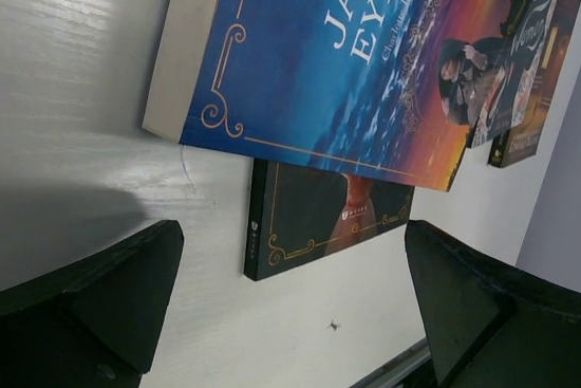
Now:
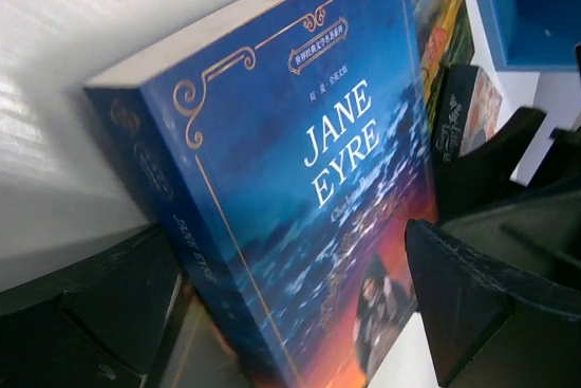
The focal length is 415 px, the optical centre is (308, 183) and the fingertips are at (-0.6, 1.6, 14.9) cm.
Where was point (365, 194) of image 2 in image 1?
[413, 5]
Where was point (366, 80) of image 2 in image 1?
out of view
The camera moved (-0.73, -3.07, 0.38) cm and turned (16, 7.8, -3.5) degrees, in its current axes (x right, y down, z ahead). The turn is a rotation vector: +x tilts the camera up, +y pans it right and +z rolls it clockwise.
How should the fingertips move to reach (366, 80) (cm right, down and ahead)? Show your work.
In image 1: out of view, so can't triangulate
Depth by eye ≈ 16.8 cm
Right of the camera = (x − centre x) × depth ÷ focal length = (366 − 308) × 16.8 ÷ 415 = 2.3 cm
Down from the camera = (y − centre y) × depth ÷ focal length = (80 − 183) × 16.8 ÷ 415 = -4.2 cm
Offset = (right, down, depth) − fingertips = (2.3, -4.2, 16.8) − (-0.6, 1.6, 14.9) = (2.9, -5.8, 1.9) cm
Is that point where the fingertips would close? no
